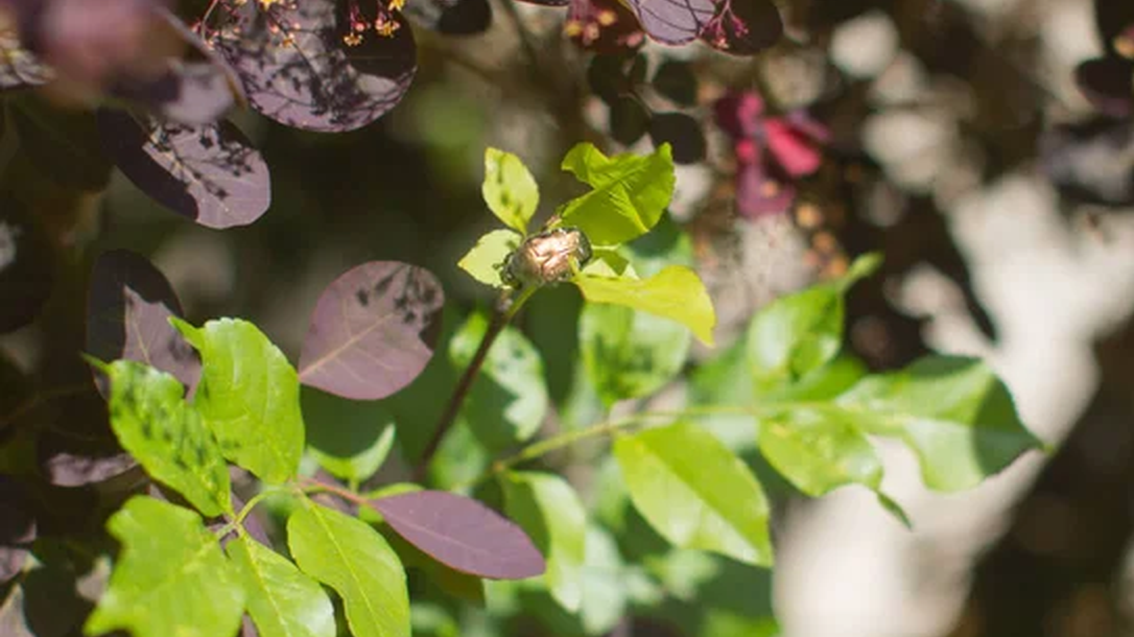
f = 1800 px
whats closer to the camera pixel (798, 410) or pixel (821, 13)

Pixel (798, 410), it seems.

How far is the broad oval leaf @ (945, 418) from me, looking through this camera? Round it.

It's about 46cm away.

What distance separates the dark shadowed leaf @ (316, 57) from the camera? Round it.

It's roughly 40cm from the lens.

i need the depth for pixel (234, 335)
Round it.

About 38cm from the camera.

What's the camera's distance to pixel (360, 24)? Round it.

40cm from the camera.

